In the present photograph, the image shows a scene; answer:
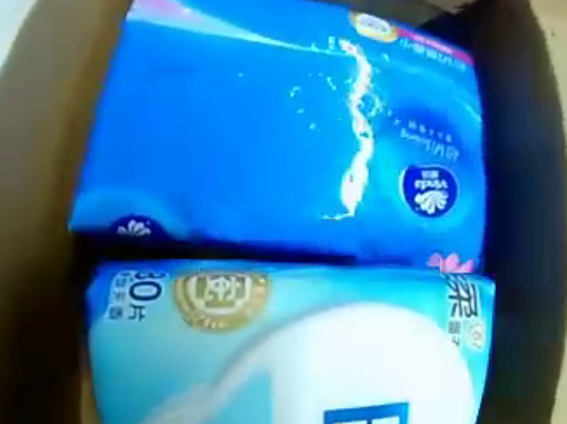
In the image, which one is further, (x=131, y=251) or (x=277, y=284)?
(x=131, y=251)

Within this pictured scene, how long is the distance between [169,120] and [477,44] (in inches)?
5.13

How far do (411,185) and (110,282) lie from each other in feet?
0.29

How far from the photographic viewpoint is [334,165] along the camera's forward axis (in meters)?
0.11

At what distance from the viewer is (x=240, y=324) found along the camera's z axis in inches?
2.51

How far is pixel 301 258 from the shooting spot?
0.10m

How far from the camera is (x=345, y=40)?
11.5 centimetres

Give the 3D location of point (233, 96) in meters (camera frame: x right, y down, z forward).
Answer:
(-0.014, -0.035, 0.105)

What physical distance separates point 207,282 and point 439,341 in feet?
0.16

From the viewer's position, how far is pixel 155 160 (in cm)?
9.9

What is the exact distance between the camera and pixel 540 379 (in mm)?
81

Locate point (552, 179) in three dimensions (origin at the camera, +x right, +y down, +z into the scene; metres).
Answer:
(0.084, -0.015, 0.093)

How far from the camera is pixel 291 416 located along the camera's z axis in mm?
59

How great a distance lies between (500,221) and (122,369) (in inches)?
4.89

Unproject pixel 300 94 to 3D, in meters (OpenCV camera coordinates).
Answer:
(0.005, -0.036, 0.108)

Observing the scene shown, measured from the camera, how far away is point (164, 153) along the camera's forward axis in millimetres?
100

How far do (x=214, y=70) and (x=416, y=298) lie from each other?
8.6 centimetres

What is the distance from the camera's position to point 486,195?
0.380 ft

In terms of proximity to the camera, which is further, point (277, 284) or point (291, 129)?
point (291, 129)

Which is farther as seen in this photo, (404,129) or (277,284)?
(404,129)

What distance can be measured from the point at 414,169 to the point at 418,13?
92mm
